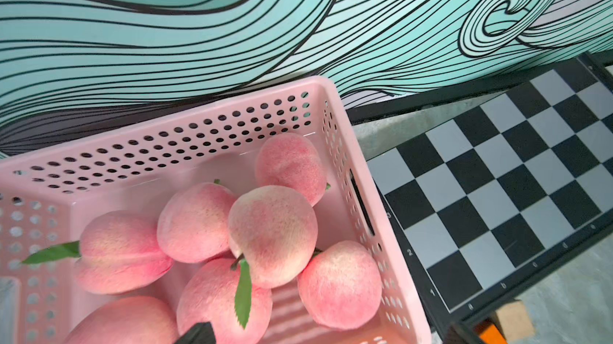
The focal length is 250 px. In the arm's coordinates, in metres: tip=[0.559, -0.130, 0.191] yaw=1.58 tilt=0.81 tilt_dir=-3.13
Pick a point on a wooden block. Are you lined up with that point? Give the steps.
Wooden block: at (511, 320)
Spot straight below the gripper: (326, 309)
Offset right in the image ≈ 0.180 m
Offset up in the image ≈ -0.014 m
Image right, in the arm's axes = (cos(yaw), sin(yaw)) = (cos(1.58), sin(1.58)) = (-0.009, 1.000)
Image up, in the arm's axes = (-sin(yaw), cos(yaw)) = (-1.000, -0.009)
Move = offset right × image right + offset up × image up = 0.180 × (-0.009, 1.000) + (-0.014) × (-1.000, -0.009) = (0.012, 0.180) m
New position = tip + move = (0.559, -0.130) + (0.012, 0.180) = (0.571, 0.050) m
Length of the move = √(0.012² + 0.180²) = 0.180 m
Lined up (within 0.02 m)? 0.180 ≥ 0.02, so no
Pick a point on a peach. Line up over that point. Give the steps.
Peach: at (338, 282)
Spot straight below the gripper: (326, 309)
Offset right in the image ≈ 0.010 m
Offset up in the image ≈ 0.020 m
Image right, in the arm's axes = (cos(yaw), sin(yaw)) = (cos(1.58), sin(1.58)) = (-0.009, 1.000)
Image up, in the arm's axes = (-sin(yaw), cos(yaw)) = (-1.000, -0.009)
Move = offset right × image right + offset up × image up = 0.010 × (-0.009, 1.000) + 0.020 × (-1.000, -0.009) = (-0.020, 0.010) m
New position = tip + move = (0.559, -0.130) + (-0.020, 0.010) = (0.539, -0.120) m
Length of the move = √((-0.020)² + 0.010²) = 0.022 m
Already lined up (within 0.02 m)? 0.022 ≥ 0.02, so no
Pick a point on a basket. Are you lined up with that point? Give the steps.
Basket: at (46, 189)
Spot straight below the gripper: (326, 309)
Offset right in the image ≈ -0.295 m
Offset up in the image ≈ 0.110 m
Image right, in the arm's axes = (cos(yaw), sin(yaw)) = (cos(1.58), sin(1.58)) = (-0.009, 1.000)
Image up, in the arm's axes = (-sin(yaw), cos(yaw)) = (-1.000, -0.009)
Move = offset right × image right + offset up × image up = -0.295 × (-0.009, 1.000) + 0.110 × (-1.000, -0.009) = (-0.107, -0.296) m
New position = tip + move = (0.559, -0.130) + (-0.107, -0.296) = (0.452, -0.426) m
Length of the move = √((-0.107)² + (-0.296)²) = 0.315 m
Lined up (within 0.02 m)? 0.315 ≥ 0.02, so no
